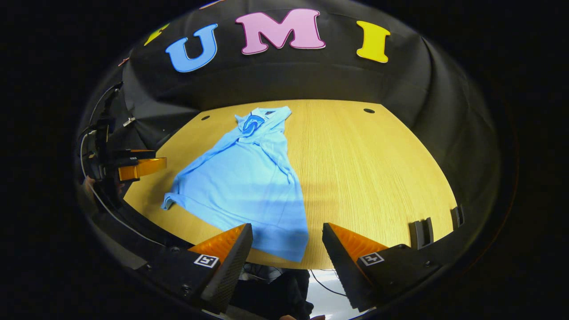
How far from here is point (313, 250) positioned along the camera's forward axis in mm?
182

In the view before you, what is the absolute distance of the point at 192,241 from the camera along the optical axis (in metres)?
0.201

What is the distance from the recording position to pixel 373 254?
0.064 m

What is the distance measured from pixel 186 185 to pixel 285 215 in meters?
0.273

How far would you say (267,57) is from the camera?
18.13 inches

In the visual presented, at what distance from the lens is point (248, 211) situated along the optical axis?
0.249m

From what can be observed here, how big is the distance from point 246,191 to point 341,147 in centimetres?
26.7

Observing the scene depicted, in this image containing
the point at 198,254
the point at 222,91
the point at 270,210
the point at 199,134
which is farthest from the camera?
the point at 222,91

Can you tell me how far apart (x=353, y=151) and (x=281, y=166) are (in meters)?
0.192

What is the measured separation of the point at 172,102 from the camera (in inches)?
24.48

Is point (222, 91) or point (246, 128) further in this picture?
point (222, 91)

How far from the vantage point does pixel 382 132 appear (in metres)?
0.393

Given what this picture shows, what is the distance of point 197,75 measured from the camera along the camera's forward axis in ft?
1.639

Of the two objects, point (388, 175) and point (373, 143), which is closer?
point (388, 175)

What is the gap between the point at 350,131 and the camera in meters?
0.413

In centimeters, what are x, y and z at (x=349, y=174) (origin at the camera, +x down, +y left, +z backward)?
(2.6, -13.9, -28.6)

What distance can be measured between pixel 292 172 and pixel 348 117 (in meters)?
0.371

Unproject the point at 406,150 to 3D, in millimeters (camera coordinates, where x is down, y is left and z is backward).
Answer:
(-46, -362, -312)

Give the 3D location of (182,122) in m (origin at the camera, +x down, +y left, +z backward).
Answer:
(-0.315, 0.690, -0.751)

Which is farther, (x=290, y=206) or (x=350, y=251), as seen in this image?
(x=290, y=206)

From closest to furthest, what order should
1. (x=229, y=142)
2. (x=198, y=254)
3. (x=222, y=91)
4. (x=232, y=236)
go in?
(x=198, y=254) < (x=232, y=236) < (x=229, y=142) < (x=222, y=91)

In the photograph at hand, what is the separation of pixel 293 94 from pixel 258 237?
71.0 cm

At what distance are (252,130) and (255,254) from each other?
1.254 ft
